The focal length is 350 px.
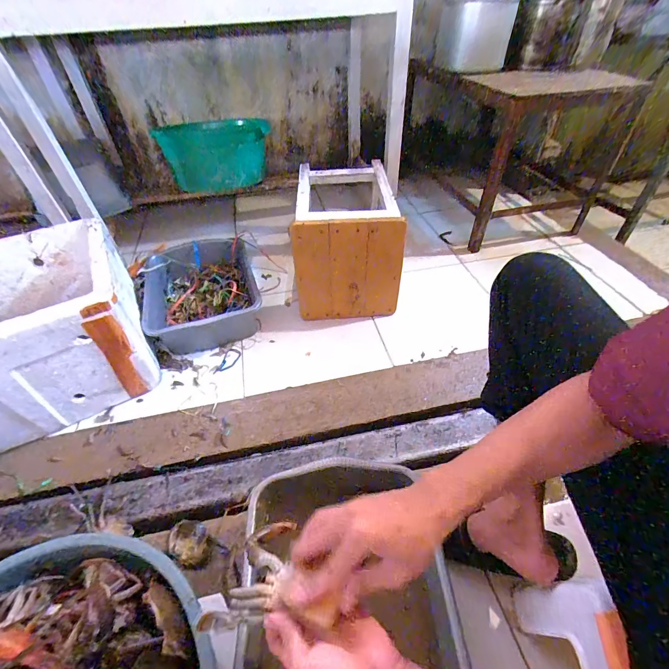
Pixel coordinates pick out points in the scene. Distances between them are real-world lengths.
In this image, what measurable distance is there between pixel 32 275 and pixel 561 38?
5.541ft

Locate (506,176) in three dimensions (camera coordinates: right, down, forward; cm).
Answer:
(70.8, -65.2, 143.9)

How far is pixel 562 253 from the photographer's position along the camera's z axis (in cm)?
121.9

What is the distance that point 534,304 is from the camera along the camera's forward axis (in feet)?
1.592

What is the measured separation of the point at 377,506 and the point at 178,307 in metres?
0.872

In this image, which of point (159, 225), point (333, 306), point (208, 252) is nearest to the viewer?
point (333, 306)

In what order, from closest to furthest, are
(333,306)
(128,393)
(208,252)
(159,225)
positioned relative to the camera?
(128,393), (333,306), (208,252), (159,225)

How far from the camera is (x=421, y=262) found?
3.911 feet

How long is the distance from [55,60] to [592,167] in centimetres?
202.3

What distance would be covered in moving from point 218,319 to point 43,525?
53.1 centimetres

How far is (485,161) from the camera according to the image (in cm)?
135.7

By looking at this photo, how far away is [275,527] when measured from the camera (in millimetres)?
405

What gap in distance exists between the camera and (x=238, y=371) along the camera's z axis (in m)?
0.914

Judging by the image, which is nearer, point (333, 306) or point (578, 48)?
point (333, 306)

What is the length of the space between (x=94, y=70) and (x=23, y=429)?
119.6cm

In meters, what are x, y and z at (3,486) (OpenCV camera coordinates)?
(-0.685, 0.313, 0.722)

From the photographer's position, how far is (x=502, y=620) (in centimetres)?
54.1

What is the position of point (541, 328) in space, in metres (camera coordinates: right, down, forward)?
(0.286, -0.008, 0.482)

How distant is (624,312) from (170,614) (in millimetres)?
1299

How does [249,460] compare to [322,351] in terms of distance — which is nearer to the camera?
[249,460]

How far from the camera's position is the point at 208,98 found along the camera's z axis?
52.62 inches

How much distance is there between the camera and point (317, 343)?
0.950 meters

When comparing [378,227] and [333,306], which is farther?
[333,306]
